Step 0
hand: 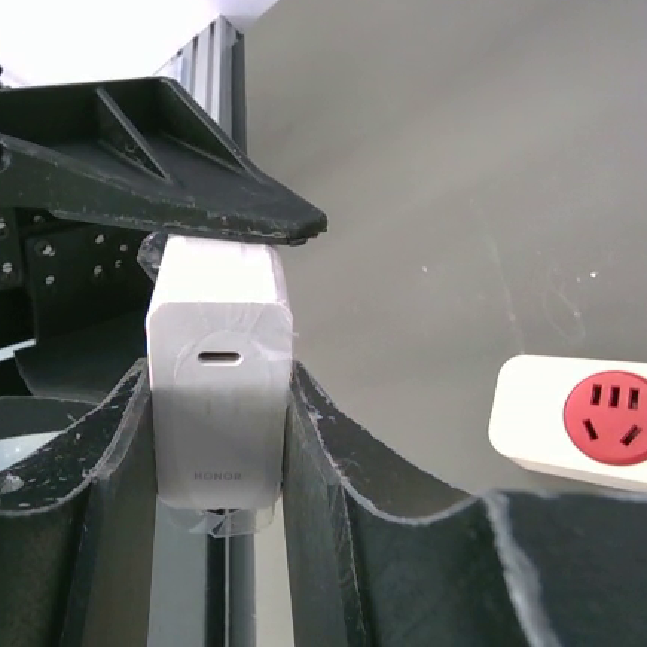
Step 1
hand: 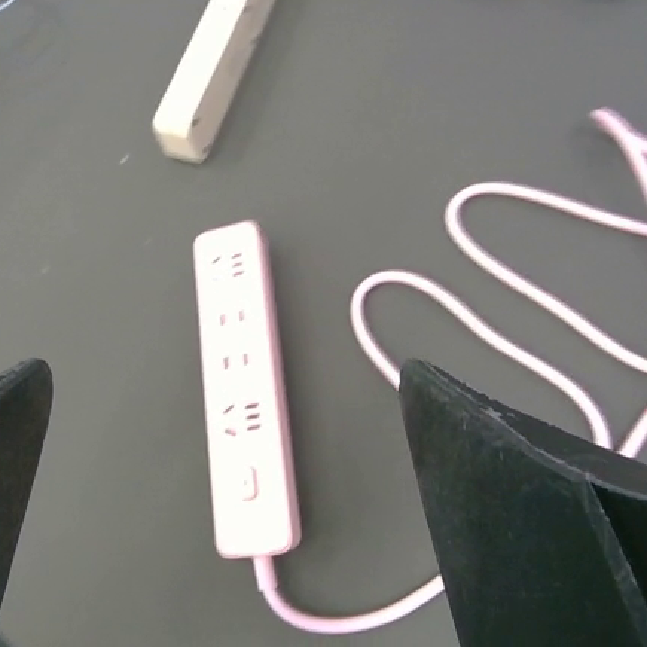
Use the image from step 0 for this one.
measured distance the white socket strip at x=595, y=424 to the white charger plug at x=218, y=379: 0.182 m
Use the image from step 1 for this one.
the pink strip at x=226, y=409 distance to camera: 0.344 m
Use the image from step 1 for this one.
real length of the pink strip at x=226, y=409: 0.202 m
